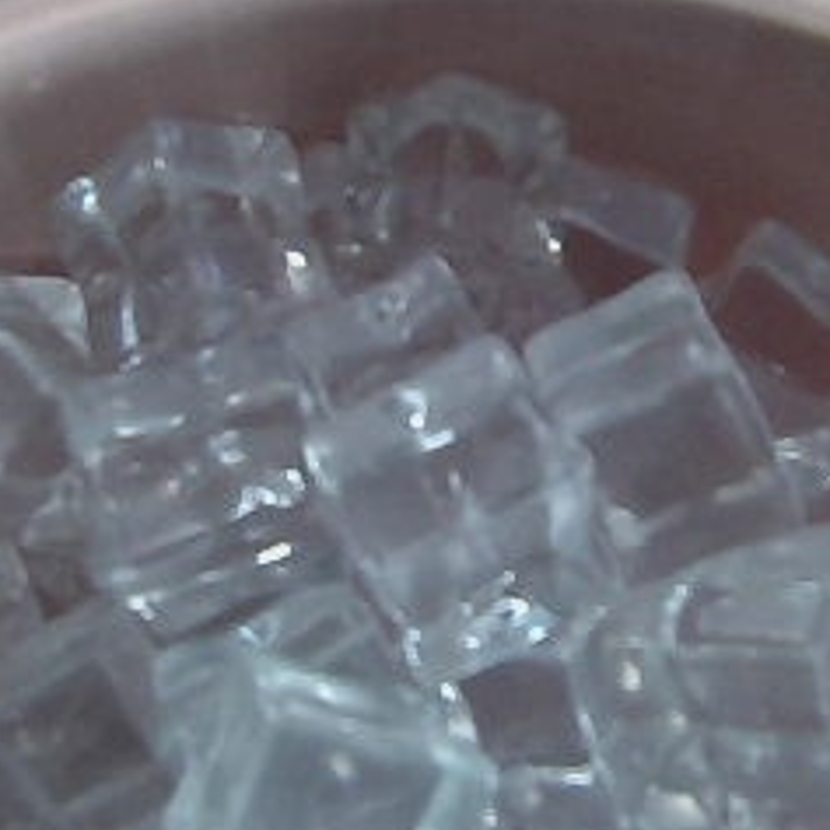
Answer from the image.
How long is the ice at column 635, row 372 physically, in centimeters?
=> Lengthwise, the ice at column 635, row 372 comes in at around 3 cm.
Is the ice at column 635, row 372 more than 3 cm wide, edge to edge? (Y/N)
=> N
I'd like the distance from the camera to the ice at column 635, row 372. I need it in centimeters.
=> The z-distance from the camera to the ice at column 635, row 372 is 17 cm.
